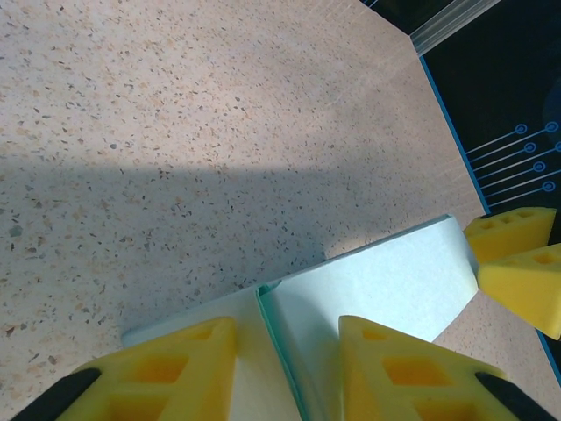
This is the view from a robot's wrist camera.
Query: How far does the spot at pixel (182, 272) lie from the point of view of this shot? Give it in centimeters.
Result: Approx. 18.3 centimeters
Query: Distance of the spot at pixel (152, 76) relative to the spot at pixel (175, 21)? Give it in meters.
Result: Approx. 0.062 meters
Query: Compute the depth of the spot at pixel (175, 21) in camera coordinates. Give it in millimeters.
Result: Approx. 247 millimeters
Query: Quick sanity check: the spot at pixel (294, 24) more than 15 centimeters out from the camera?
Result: Yes
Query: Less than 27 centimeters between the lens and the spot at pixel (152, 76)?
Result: Yes
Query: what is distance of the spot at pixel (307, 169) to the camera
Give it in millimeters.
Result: Approx. 289 millimeters
